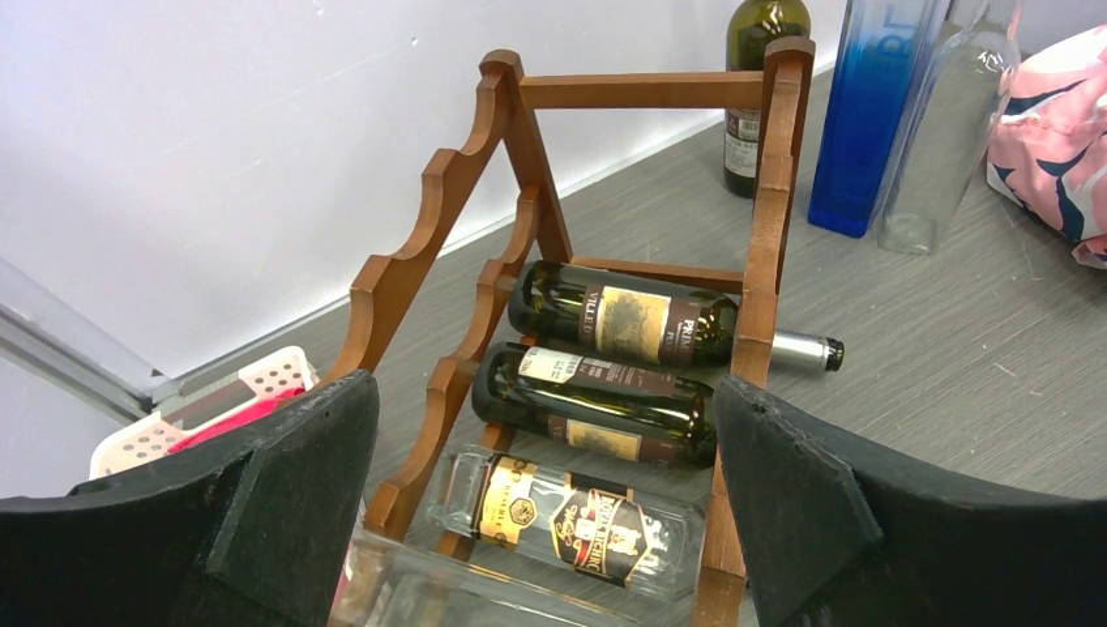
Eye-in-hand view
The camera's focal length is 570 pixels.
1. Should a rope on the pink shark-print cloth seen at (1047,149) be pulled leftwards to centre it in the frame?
yes
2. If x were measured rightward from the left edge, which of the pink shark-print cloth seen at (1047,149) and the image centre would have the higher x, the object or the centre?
the object
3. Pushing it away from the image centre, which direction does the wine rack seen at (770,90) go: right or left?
right
